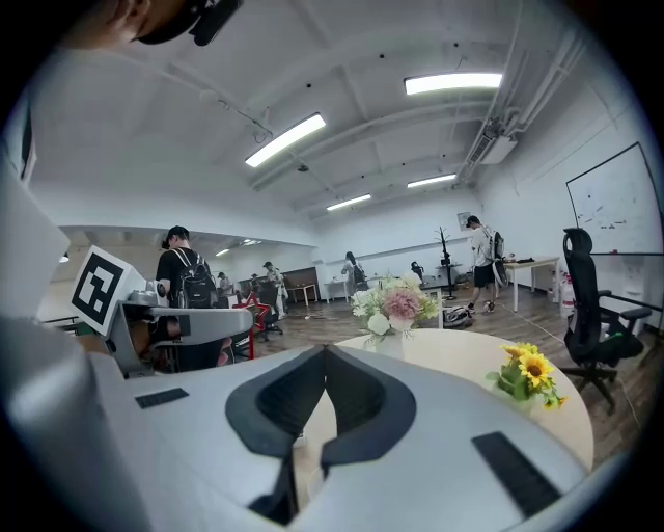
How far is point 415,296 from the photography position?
27.4 centimetres

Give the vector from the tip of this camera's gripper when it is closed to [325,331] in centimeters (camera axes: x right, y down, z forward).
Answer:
(-8.4, 113.8, 269.9)

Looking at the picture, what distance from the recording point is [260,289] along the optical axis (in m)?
2.706

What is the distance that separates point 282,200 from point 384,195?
9.664 ft

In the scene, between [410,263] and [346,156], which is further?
[410,263]

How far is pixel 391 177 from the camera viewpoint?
11.170ft

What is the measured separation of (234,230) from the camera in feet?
9.652

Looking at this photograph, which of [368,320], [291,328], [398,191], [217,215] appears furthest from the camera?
[398,191]

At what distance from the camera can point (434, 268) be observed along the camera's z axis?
402.5 cm

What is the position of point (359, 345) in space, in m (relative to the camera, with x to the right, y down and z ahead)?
(0.149, 0.392, 0.741)

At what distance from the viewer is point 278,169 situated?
276.9cm

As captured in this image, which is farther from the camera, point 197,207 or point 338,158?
point 338,158

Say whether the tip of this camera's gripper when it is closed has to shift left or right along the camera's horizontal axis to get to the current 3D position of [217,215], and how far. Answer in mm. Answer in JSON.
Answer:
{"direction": "left", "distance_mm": 2211}

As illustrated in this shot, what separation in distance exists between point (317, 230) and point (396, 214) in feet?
8.544

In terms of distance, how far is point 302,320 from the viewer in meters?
3.728

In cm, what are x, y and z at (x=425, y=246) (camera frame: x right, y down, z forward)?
(277.0, -62.2, 409.8)

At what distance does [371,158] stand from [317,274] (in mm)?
3680

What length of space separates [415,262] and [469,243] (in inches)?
72.64

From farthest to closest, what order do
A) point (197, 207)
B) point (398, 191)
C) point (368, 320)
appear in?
point (398, 191)
point (197, 207)
point (368, 320)

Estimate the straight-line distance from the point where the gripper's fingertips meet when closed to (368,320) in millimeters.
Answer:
214

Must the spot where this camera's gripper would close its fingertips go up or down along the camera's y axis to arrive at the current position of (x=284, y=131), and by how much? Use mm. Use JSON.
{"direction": "up", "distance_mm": 1606}

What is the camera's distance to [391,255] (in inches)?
176.29

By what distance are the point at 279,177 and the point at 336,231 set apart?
8.358ft

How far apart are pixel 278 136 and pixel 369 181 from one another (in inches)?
109.43

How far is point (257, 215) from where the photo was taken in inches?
135.16

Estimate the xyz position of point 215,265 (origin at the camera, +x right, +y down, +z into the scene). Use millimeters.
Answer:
(-4085, -101, 4849)
